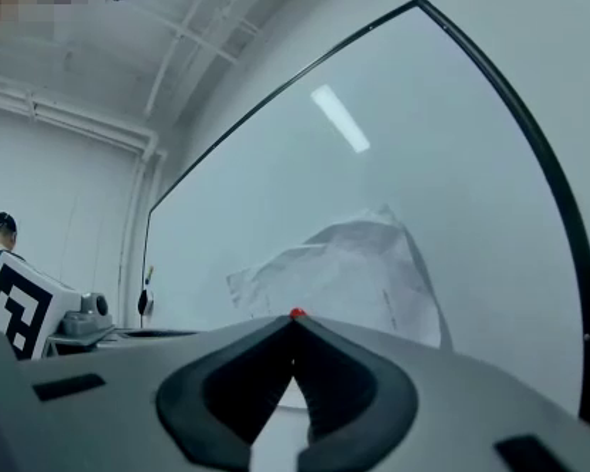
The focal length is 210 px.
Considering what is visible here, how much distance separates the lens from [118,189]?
1.68 m

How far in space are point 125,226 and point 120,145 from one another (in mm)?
850

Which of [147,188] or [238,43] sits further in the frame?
[147,188]

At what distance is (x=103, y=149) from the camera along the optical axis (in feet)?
5.25

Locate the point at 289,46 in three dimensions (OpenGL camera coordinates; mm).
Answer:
(-28, 1088, -966)

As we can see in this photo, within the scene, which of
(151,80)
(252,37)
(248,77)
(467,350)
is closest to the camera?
(467,350)

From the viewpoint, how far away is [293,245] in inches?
11.42

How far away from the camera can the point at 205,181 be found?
1.647ft

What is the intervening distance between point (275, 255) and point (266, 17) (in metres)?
2.11

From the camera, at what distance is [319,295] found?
0.828 feet

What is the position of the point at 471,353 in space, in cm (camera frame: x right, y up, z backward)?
(15.0, -10.4, -14.5)

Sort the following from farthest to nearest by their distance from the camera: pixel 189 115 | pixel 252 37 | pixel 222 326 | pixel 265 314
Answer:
pixel 189 115 > pixel 252 37 > pixel 222 326 > pixel 265 314

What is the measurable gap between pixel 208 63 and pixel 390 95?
2079 mm

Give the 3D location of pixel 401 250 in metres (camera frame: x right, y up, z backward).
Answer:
(0.104, -0.016, -0.198)

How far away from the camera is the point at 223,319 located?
372 millimetres

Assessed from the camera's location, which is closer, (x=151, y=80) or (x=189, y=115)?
(x=151, y=80)

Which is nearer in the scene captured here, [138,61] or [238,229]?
[238,229]

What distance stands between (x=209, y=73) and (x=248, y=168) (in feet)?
7.07

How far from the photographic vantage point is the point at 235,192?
40.2 centimetres

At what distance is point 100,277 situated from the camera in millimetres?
1459

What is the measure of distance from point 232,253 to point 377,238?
0.848ft

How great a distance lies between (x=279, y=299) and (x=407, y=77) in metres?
0.33

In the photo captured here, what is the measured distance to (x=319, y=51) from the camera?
30.27 inches
